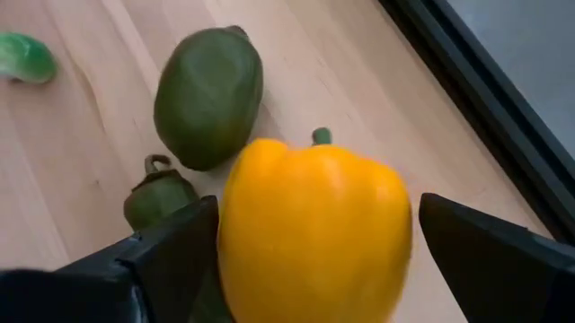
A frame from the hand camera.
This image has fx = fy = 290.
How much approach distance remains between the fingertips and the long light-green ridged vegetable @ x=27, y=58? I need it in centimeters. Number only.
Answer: 8.6
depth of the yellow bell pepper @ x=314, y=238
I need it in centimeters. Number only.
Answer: 9.3
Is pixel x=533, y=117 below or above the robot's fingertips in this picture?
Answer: above
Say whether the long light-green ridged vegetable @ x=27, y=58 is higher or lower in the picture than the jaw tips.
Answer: higher
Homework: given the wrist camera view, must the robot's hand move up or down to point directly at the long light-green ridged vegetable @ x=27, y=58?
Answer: up
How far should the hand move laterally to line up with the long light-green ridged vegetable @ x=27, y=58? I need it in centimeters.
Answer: left by 16.4
